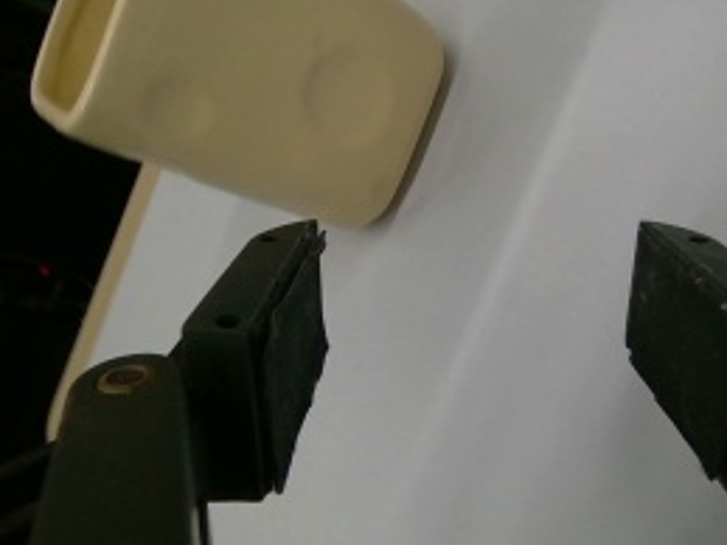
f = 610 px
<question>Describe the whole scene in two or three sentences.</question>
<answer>Two dark gripper fingers are held open above a white surface with a tan edge. A cream-colored, hollow container with rounded corners and shallow round dimples is near the top left. The area beyond the edge of the surface is very dark.</answer>
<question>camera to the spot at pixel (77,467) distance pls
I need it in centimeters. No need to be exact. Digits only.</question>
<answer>6</answer>
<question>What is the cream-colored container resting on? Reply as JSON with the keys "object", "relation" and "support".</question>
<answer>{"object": "cream-colored container", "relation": "on", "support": "white surface"}</answer>
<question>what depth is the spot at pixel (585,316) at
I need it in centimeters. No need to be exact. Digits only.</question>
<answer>17</answer>
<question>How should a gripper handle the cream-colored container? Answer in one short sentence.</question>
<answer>Grip it gently but firmly across its outer sides, keeping the fingers clear of the open end.</answer>
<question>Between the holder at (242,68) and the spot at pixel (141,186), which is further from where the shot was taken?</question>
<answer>spot at pixel (141,186)</answer>
